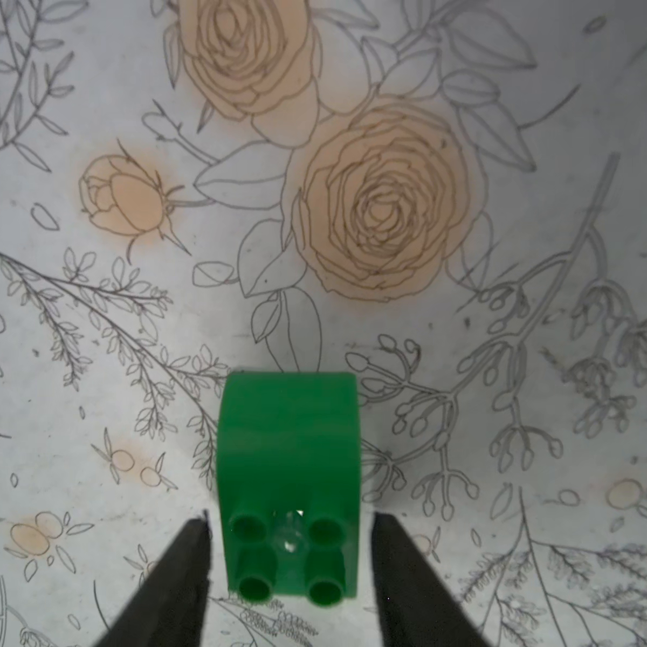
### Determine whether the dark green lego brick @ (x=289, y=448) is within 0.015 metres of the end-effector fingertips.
no

